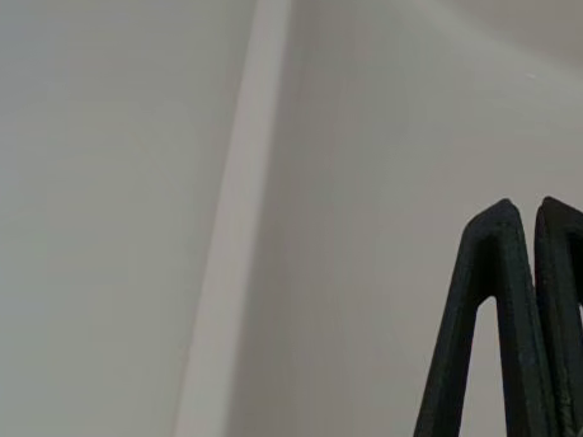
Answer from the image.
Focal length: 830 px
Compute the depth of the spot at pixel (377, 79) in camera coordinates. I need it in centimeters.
around 41.3 centimeters
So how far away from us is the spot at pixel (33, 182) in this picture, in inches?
around 15.3 inches
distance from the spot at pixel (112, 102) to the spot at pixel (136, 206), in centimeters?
around 6.6 centimeters
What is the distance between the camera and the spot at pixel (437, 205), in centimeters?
around 39.9 centimeters
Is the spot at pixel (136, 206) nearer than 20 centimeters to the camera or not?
no
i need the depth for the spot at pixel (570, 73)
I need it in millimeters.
around 453 millimeters
